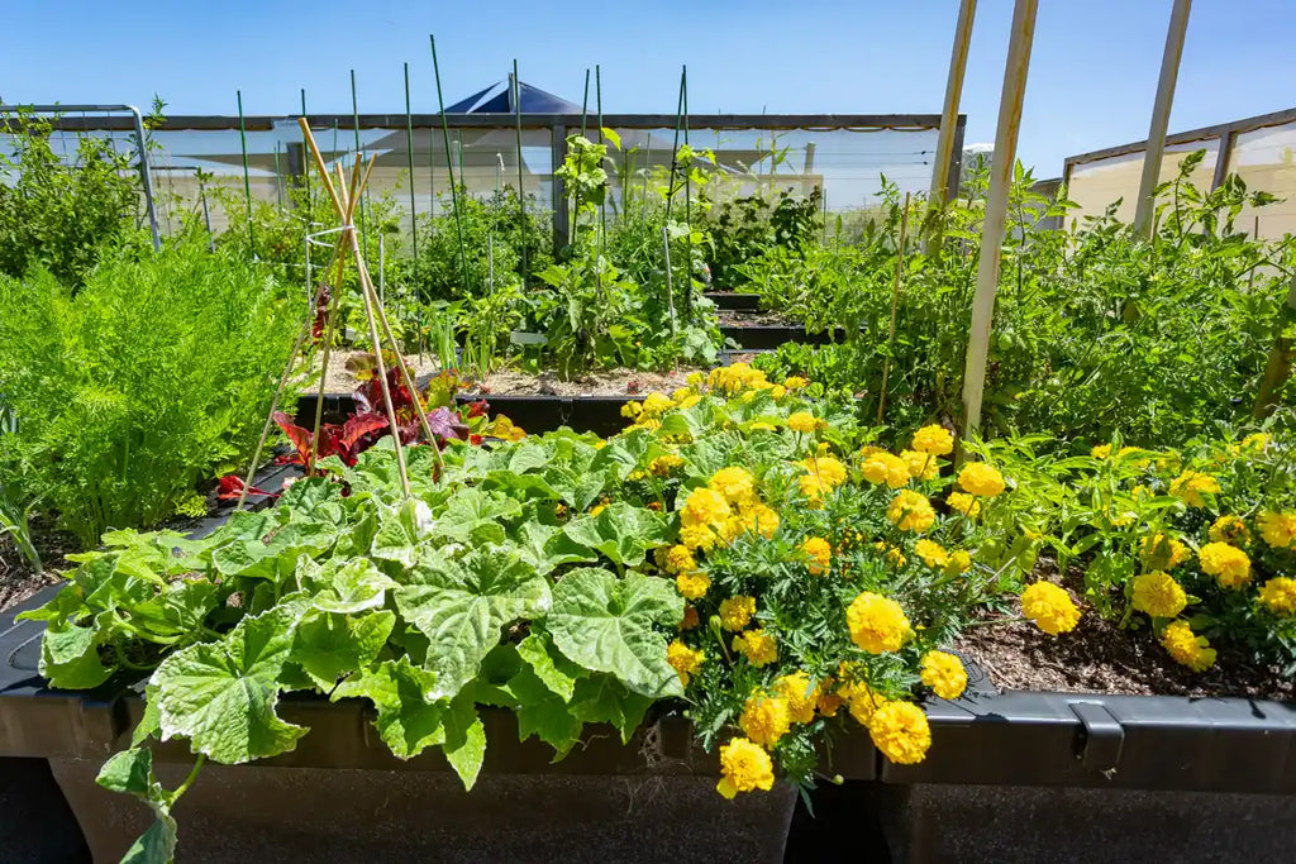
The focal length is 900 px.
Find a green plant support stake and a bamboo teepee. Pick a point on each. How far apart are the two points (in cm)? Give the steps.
Green plant support stake: at (451, 168), depth ≈ 470.7 cm
Bamboo teepee: at (372, 313), depth ≈ 197.4 cm
Offset across the image ≈ 119.2 cm
Depth offset = 470.7 − 197.4 = 273.3 cm
Total distance = √(offset across the image² + depth offset²) = √(119.2² + 273.3²) = 298.2 cm
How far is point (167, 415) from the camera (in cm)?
237.7
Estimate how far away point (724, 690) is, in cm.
170.6
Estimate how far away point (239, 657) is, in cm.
165.9
